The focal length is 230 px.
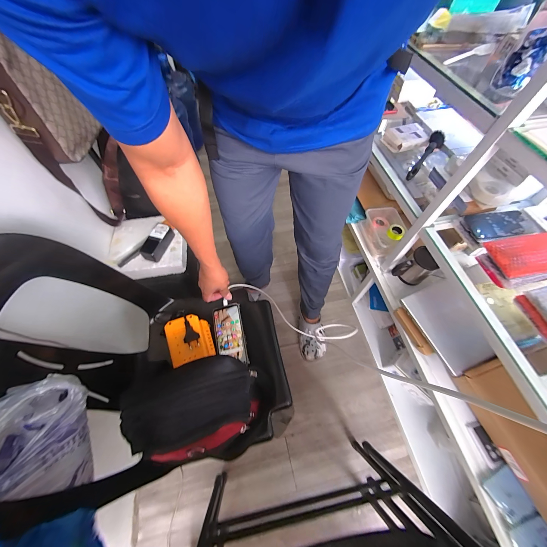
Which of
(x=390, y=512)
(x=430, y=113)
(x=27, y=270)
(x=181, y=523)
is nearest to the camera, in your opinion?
(x=27, y=270)

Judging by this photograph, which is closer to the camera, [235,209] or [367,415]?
[235,209]

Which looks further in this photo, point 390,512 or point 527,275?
point 390,512

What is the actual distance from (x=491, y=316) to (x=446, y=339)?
0.166 m

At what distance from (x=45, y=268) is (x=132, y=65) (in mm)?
434

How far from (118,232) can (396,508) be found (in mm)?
1140

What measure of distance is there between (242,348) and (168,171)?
16.91 inches

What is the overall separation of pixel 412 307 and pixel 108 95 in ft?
2.496

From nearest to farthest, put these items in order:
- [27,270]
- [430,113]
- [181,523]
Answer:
1. [27,270]
2. [181,523]
3. [430,113]

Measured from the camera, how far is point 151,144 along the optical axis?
279 millimetres

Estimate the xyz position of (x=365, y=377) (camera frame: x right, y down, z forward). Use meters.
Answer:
(0.369, 0.418, 0.940)

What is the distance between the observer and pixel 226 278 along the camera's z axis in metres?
0.593

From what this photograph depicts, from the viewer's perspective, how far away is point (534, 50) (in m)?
0.395

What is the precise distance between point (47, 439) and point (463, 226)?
90.1 cm

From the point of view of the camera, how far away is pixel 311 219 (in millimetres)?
597

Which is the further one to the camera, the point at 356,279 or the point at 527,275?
the point at 356,279

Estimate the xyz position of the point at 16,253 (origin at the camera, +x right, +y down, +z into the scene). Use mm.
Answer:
(-439, -35, 399)

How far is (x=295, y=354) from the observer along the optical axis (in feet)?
3.244

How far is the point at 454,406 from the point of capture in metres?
0.631

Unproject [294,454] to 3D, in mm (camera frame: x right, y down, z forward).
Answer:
(73, 635, 820)

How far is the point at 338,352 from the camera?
989 mm

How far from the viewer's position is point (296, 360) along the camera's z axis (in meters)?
0.976

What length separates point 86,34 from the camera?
6.85 inches
